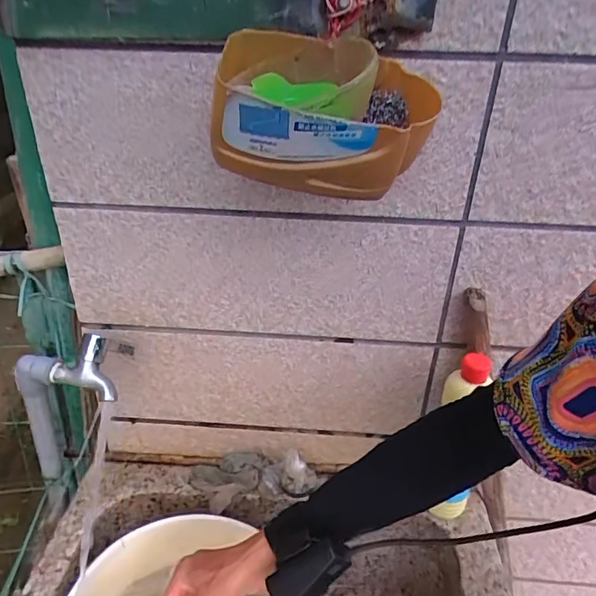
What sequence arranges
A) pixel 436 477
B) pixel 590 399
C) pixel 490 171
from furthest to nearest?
1. pixel 490 171
2. pixel 436 477
3. pixel 590 399

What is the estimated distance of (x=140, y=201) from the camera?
527 millimetres

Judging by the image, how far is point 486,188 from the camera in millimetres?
481

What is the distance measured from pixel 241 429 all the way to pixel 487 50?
1.764 feet

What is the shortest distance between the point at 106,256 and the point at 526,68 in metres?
0.47

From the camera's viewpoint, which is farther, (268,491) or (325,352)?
(268,491)

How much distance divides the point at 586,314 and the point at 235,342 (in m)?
0.42

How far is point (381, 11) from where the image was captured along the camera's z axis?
408 millimetres

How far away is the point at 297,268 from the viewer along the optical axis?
55.3 centimetres

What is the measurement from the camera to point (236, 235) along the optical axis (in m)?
0.54

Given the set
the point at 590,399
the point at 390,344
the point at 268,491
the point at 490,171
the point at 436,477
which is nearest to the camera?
the point at 590,399

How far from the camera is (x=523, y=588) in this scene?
811mm

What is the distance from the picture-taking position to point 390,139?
369mm

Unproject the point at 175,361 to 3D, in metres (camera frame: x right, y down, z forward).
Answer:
(-0.159, 0.083, 0.630)

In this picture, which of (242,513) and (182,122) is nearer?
(182,122)

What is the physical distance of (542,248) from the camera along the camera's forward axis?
50.7 centimetres

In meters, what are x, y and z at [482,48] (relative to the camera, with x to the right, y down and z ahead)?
(0.160, -0.216, 0.418)

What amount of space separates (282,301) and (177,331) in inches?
5.59

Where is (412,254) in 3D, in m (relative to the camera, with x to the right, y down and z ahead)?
(0.124, -0.047, 0.525)

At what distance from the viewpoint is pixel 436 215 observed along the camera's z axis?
1.651ft

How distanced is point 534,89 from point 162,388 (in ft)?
1.79

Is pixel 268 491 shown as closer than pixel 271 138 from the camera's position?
No

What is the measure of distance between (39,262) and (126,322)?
244mm
